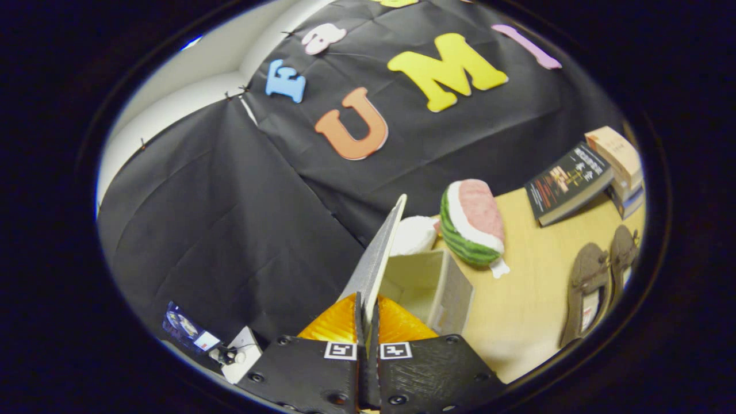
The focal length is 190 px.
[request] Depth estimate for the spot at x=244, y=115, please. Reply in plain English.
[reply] It's 78.7 cm away.
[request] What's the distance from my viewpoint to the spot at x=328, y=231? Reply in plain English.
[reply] It's roughly 101.9 cm from the lens.
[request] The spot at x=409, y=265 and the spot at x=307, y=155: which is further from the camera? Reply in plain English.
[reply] The spot at x=307, y=155 is the farther one.
